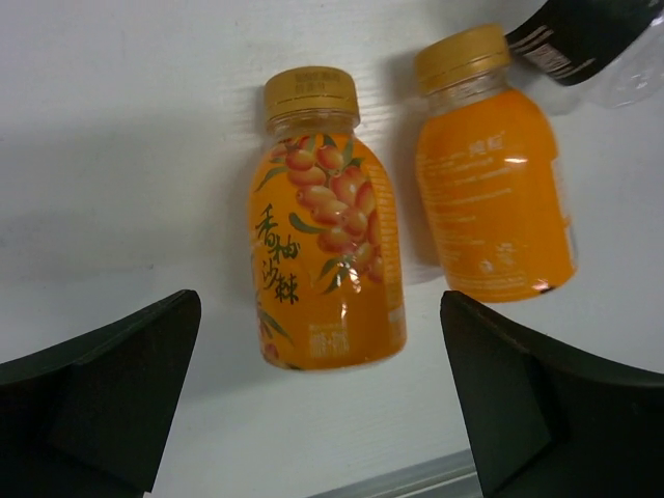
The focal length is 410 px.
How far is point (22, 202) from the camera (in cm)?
17.4
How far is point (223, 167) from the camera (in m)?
0.191
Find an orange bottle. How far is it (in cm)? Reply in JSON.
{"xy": [322, 199], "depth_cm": 14.8}
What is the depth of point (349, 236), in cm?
14.9
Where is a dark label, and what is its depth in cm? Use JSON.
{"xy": [573, 38], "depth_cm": 16.9}
